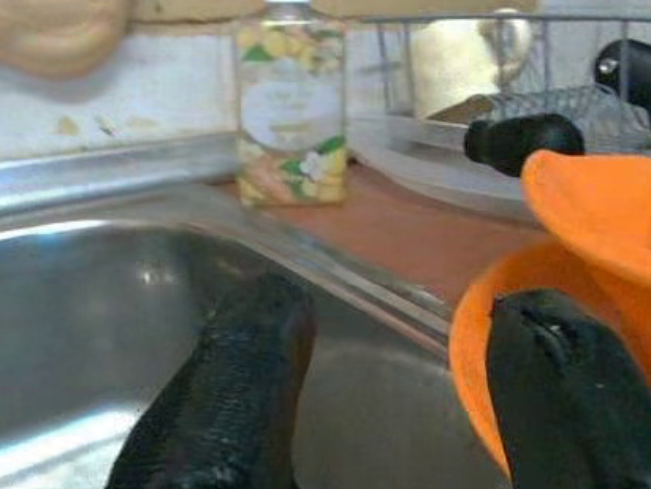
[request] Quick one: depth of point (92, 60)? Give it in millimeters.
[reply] ~455 mm.
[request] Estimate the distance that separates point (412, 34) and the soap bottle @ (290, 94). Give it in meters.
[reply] ~0.165 m.
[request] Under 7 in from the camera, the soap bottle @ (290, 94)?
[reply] No.
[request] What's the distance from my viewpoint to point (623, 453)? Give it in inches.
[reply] ~2.4 in.
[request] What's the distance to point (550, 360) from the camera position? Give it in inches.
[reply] ~2.9 in.
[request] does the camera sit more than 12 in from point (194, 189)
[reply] Yes.
